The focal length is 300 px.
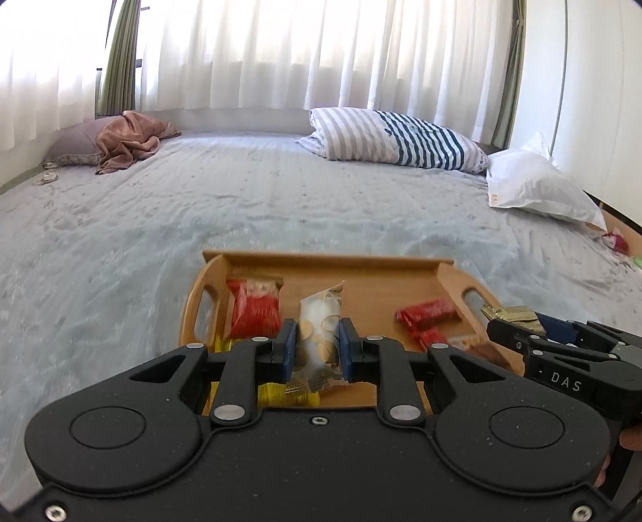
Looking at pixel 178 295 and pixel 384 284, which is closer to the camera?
pixel 178 295

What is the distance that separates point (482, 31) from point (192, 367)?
7.007ft

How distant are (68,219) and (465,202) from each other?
1.072 meters

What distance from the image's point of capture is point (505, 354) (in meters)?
0.281

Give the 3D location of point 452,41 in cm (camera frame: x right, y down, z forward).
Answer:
(77.0, -124.2, 130.4)

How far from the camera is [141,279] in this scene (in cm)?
32.9

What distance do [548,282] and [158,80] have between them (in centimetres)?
183.5

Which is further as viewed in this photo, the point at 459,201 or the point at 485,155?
the point at 485,155

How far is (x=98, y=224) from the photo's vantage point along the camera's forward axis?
17.65 inches

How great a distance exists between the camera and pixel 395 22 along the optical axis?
125.2 cm

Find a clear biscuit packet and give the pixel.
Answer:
[320,321]

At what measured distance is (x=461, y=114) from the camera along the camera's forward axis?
1564mm

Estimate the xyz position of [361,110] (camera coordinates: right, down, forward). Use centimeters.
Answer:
(19.2, -67.2, 129.3)

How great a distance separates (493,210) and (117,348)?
101.7 cm

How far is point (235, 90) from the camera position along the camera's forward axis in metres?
1.377

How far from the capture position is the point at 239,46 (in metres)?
1.256

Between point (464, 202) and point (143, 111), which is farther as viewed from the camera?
point (143, 111)

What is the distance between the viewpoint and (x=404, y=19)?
124.7 centimetres

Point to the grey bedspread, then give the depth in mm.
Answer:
(281, 201), 639 mm
